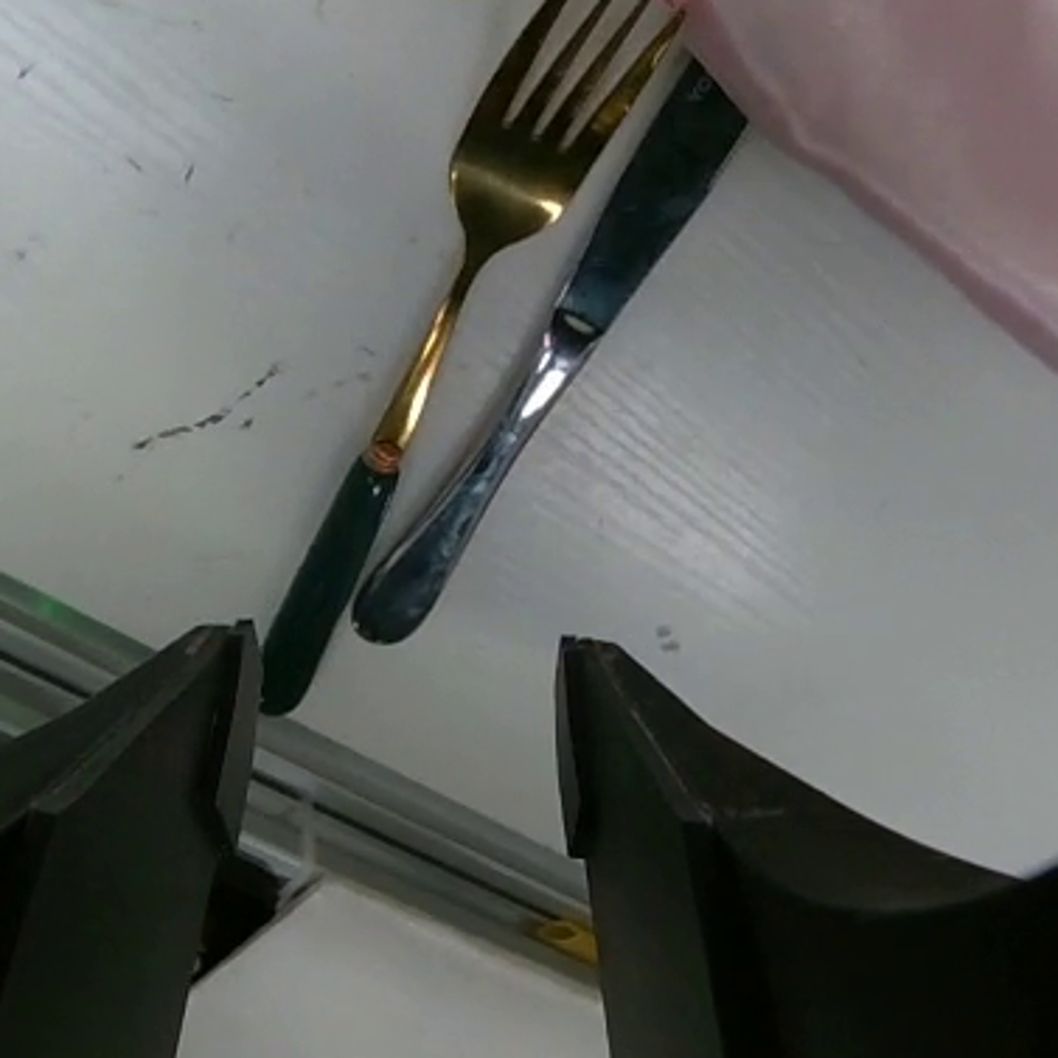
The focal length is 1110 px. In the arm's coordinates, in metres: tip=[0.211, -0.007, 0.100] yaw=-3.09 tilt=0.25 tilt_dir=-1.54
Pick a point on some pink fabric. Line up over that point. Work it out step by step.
Pink fabric: at (1056, 57)
Going straight down, the gripper lands at: (414, 347)
Offset right in the image ≈ 0.107 m
Offset up in the image ≈ 0.059 m
Image right, in the arm's axes = (cos(yaw), sin(yaw)) = (cos(-3.09), sin(-3.09)) = (-0.999, -0.052)
Image up, in the arm's axes = (-sin(yaw), cos(yaw)) = (0.052, -0.999)
Move = offset right × image right + offset up × image up = 0.107 × (-0.999, -0.052) + 0.059 × (0.052, -0.999) = (-0.104, -0.065) m
Target = tip + move = (0.211, -0.007) + (-0.104, -0.065) = (0.107, -0.072) m
Length of the move = √((-0.104)² + (-0.065)²) = 0.123 m
Lined up already (within 0.02 m)? 0.123 ≥ 0.02, so no
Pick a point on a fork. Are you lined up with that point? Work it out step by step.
Fork: at (529, 150)
Going straight down, the gripper lands at: (414, 347)
Offset right in the image ≈ 0.021 m
Offset up in the image ≈ 0.040 m
Image right, in the arm's axes = (cos(yaw), sin(yaw)) = (cos(-3.09), sin(-3.09)) = (-0.999, -0.052)
Image up, in the arm's axes = (-sin(yaw), cos(yaw)) = (0.052, -0.999)
Move = offset right × image right + offset up × image up = 0.021 × (-0.999, -0.052) + 0.040 × (0.052, -0.999) = (-0.019, -0.041) m
Target = tip + move = (0.211, -0.007) + (-0.019, -0.041) = (0.192, -0.048) m
Length of the move = √((-0.019)² + (-0.041)²) = 0.045 m
Lined up (within 0.02 m)? 0.045 ≥ 0.02, so no
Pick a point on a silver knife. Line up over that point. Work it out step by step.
Silver knife: at (697, 130)
Going straight down, the gripper lands at: (414, 347)
Offset right in the image ≈ 0.051 m
Offset up in the image ≈ 0.043 m
Image right, in the arm's axes = (cos(yaw), sin(yaw)) = (cos(-3.09), sin(-3.09)) = (-0.999, -0.052)
Image up, in the arm's axes = (-sin(yaw), cos(yaw)) = (0.052, -0.999)
Move = offset right × image right + offset up × image up = 0.051 × (-0.999, -0.052) + 0.043 × (0.052, -0.999) = (-0.049, -0.046) m
Target = tip + move = (0.211, -0.007) + (-0.049, -0.046) = (0.162, -0.053) m
Length of the move = √((-0.049)² + (-0.046)²) = 0.067 m
Lined up already (within 0.02 m)? 0.067 ≥ 0.02, so no
